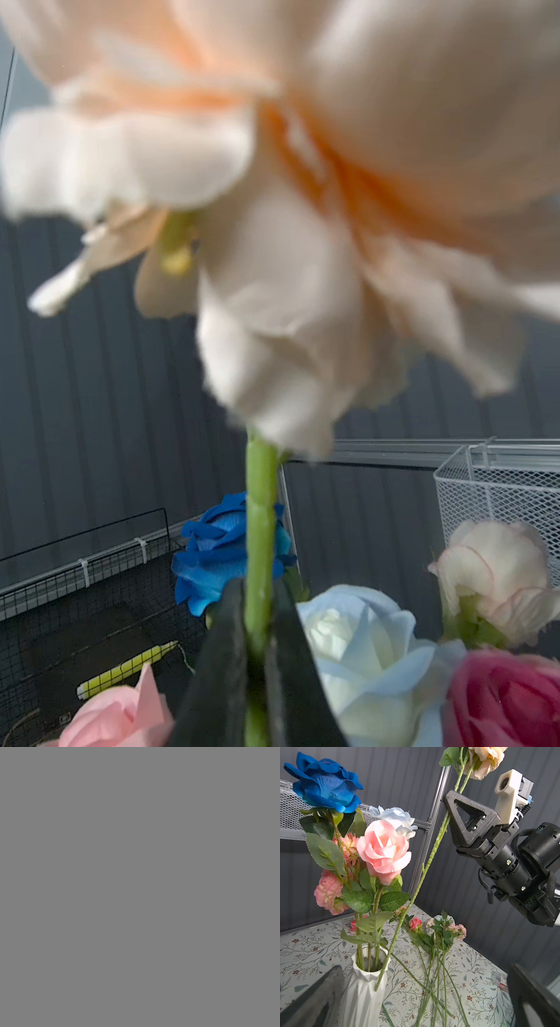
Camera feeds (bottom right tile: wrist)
the pink rose near (384, 851) offset from gripper (L/R): Left: 3.8 centimetres
gripper-frame up/down to the pink rose near (384, 851): Up: 3.8 centimetres
lateral and vertical fingertip move to the white ribbed vase near (364, 990): Left: 10.6 centimetres and down: 21.0 centimetres
tool tip to the white ribbed vase near (364, 990) along axis: 12.1 centimetres
